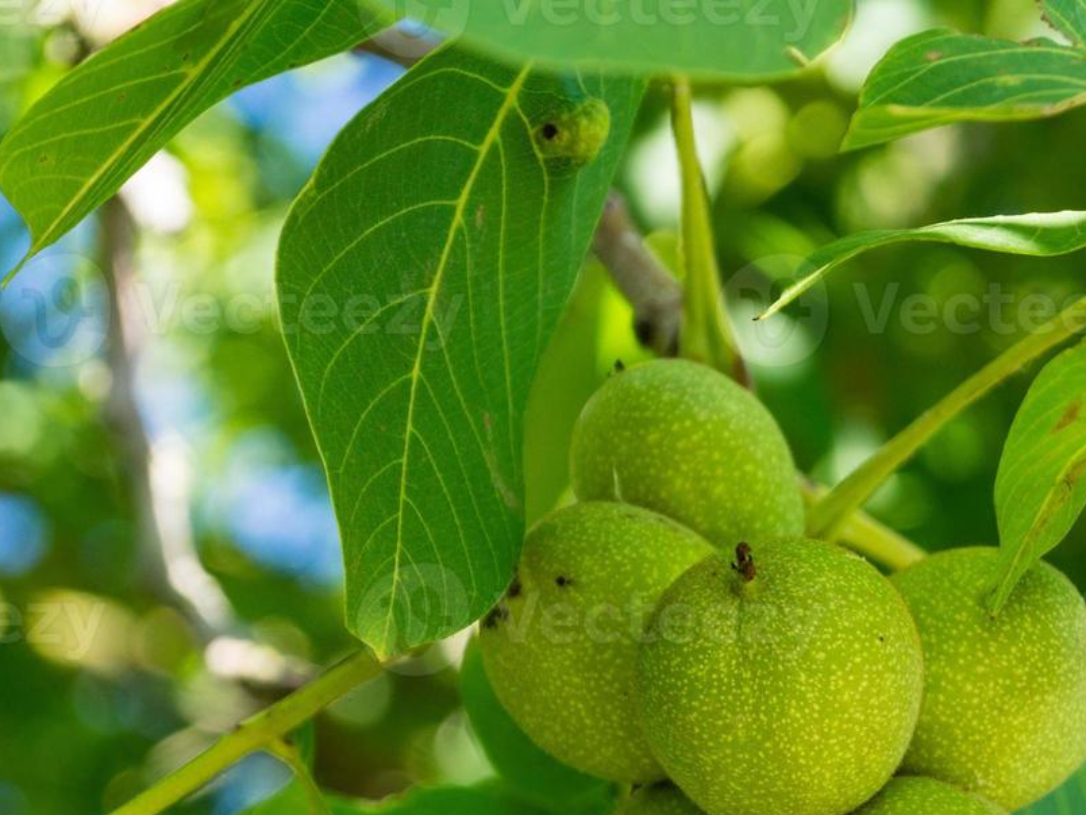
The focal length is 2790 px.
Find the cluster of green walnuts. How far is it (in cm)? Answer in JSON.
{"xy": [790, 749], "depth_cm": 40.8}
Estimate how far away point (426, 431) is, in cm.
42.5
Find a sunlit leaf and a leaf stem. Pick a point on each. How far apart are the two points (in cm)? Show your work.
Sunlit leaf: pixel (438, 323), depth ≈ 42.8 cm
Leaf stem: pixel (1009, 365), depth ≈ 42.9 cm
Gap across the image ≈ 8.8 cm
Depth gap = 42.9 − 42.8 = 0.1 cm
Distance = √(gap across the image² + depth gap²) = √(8.8² + 0.1²) = 8.8 cm
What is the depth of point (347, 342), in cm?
41.8
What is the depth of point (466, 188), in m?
0.43
